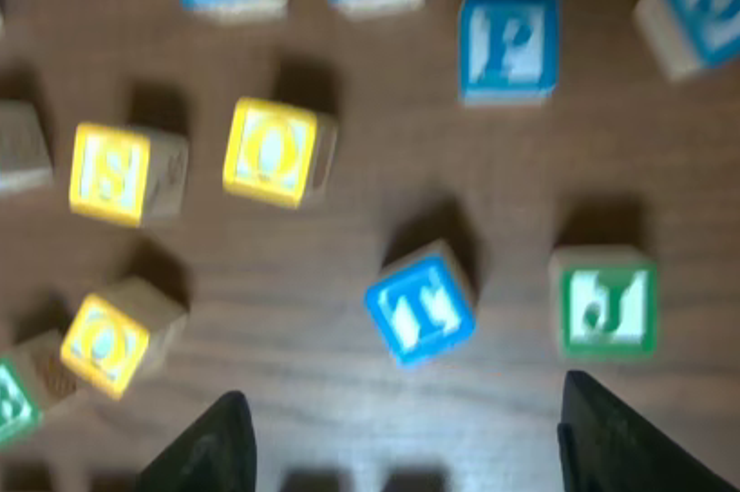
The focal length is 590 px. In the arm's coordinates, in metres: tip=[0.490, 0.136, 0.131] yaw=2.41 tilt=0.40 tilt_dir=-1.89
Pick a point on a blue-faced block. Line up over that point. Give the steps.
Blue-faced block: at (418, 301)
Spot straight below the gripper: (443, 301)
Error right in the image: about -0.008 m
Error up in the image: about 0.000 m
Image right, in the arm's axes = (cos(yaw), sin(yaw)) = (cos(2.41), sin(2.41)) = (-0.744, 0.668)
Image up, in the arm's axes = (-sin(yaw), cos(yaw)) = (-0.668, -0.744)
Move = error right * image right + error up * image up = -0.008 * (-0.744, 0.668) + 0.000 * (-0.668, -0.744) = (0.006, -0.005) m
Target = tip + move = (0.490, 0.136) + (0.006, -0.005) = (0.496, 0.131) m
Distance to move = sqrt(0.006^2 + (-0.005)^2) = 0.008 m
Lined up to begin with (within 0.02 m)? 0.008 < 0.02, so yes
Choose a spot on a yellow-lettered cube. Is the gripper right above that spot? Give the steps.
Yellow-lettered cube: at (129, 172)
Spot straight below the gripper: (443, 301)
Error right in the image: about -0.113 m
Error up in the image: about 0.042 m
Image right, in the arm's axes = (cos(yaw), sin(yaw)) = (cos(2.41), sin(2.41)) = (-0.744, 0.668)
Image up, in the arm's axes = (-sin(yaw), cos(yaw)) = (-0.668, -0.744)
Move = error right * image right + error up * image up = -0.113 * (-0.744, 0.668) + 0.042 * (-0.668, -0.744) = (0.056, -0.107) m
Target = tip + move = (0.490, 0.136) + (0.056, -0.107) = (0.546, 0.029) m
Distance to move = sqrt(0.056^2 + (-0.107)^2) = 0.121 m
Lined up (within 0.02 m)? 0.121 >= 0.02, so no
